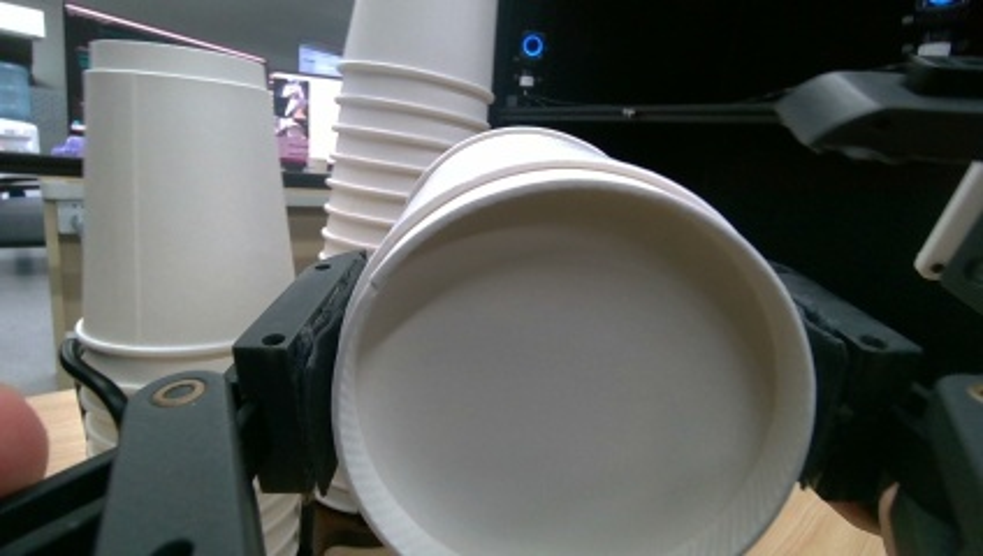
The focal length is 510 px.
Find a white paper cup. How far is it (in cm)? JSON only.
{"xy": [432, 35], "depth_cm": 24.2}
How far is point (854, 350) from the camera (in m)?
0.072
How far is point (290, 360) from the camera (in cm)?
7.0
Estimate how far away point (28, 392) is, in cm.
161.7
